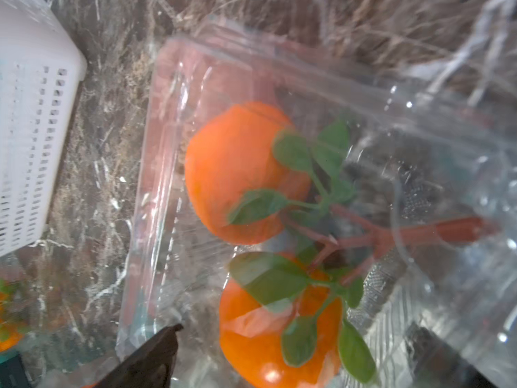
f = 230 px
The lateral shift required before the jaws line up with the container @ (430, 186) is 7 centimeters to the right.
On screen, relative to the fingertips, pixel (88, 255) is higher.
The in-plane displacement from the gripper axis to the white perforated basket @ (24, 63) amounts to 22 centimeters to the left and 10 centimeters up.
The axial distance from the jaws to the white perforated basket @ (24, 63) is 15 centimeters.
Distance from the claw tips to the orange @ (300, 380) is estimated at 2 centimeters.
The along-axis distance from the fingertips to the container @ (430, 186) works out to 4 centimeters.
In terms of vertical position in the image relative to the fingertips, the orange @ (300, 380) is further down.
